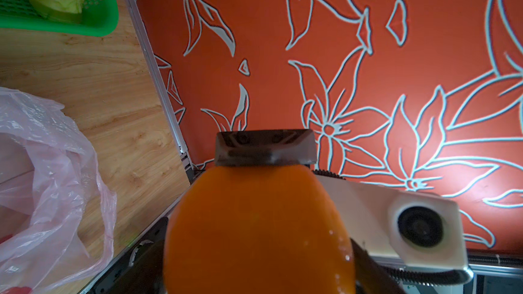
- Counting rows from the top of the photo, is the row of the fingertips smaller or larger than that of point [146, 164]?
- larger
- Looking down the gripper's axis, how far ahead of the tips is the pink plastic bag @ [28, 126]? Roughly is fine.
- 20cm
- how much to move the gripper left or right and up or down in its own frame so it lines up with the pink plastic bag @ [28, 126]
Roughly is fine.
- 31cm left, 3cm down
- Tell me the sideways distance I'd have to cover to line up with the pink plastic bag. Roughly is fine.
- 31cm left
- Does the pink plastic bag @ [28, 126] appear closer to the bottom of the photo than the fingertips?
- no
